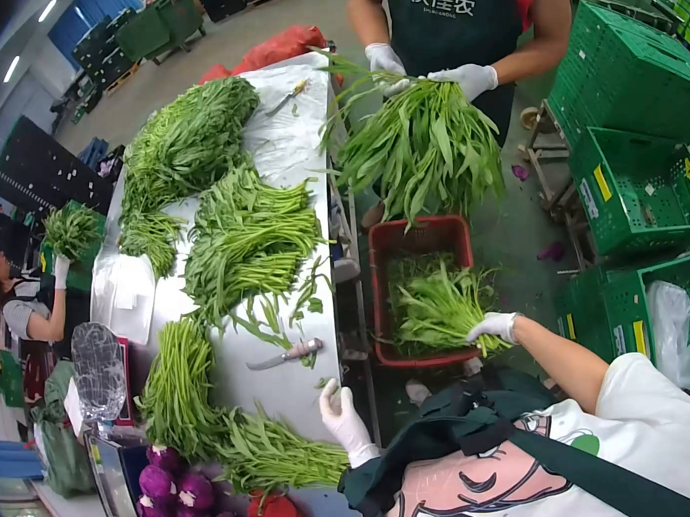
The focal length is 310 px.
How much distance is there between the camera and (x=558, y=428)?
18.5 centimetres

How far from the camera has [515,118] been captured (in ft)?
5.00

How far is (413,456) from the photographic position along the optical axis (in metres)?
0.27

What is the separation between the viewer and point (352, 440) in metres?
0.40

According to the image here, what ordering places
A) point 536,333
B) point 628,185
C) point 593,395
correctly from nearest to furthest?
point 593,395, point 536,333, point 628,185

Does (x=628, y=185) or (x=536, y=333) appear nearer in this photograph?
(x=536, y=333)

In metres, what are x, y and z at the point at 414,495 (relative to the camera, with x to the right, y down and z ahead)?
(0.056, 0.223, 0.217)

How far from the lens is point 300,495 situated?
55.2cm

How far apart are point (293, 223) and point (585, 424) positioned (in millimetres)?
675

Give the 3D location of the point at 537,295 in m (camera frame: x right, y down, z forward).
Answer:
(0.933, 0.174, 1.262)

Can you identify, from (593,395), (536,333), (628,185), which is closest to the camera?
(593,395)

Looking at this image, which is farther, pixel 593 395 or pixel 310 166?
pixel 310 166

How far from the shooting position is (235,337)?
716mm

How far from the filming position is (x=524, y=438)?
7.97 inches

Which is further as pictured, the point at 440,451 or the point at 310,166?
the point at 310,166

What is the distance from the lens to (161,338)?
2.146ft

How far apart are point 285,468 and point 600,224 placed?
1.14 metres

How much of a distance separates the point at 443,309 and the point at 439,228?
2.327 ft

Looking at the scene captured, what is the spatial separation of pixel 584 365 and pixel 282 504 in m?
0.70

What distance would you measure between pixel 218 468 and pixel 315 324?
507mm

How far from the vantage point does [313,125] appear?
848 mm

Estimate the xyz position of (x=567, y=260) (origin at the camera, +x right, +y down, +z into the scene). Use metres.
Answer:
(1.121, -0.009, 1.243)

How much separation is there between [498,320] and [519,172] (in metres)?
1.36
